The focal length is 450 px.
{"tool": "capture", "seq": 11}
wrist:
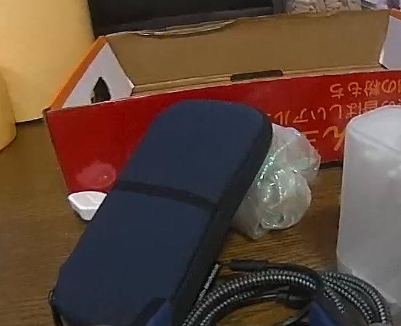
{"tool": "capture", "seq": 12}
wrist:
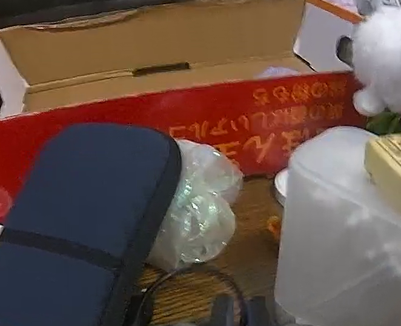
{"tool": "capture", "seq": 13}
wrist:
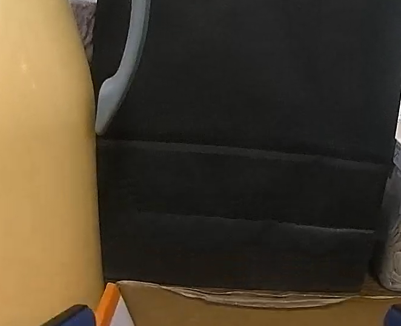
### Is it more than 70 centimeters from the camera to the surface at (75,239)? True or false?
false

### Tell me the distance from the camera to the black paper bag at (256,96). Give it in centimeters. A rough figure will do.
approx. 36 centimeters

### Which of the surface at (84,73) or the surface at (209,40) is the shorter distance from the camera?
the surface at (84,73)

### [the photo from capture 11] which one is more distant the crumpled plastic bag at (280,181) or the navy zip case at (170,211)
the crumpled plastic bag

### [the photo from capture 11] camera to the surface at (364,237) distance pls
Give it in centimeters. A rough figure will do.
approx. 18 centimeters

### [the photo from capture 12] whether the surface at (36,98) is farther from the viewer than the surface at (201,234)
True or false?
true

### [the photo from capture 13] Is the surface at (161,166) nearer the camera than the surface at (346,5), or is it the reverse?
the surface at (346,5)

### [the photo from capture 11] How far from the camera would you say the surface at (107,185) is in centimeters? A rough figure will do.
approx. 30 centimeters

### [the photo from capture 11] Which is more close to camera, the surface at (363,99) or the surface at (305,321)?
the surface at (305,321)

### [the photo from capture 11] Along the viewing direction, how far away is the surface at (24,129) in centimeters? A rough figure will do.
approx. 46 centimeters

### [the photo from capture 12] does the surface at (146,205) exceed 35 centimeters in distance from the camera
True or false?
false

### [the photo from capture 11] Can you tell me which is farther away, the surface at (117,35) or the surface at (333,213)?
the surface at (117,35)

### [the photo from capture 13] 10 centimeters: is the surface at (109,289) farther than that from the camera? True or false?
true

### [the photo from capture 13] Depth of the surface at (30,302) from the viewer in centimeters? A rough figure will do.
approx. 25 centimeters

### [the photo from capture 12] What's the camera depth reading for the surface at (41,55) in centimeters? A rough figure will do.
approx. 42 centimeters

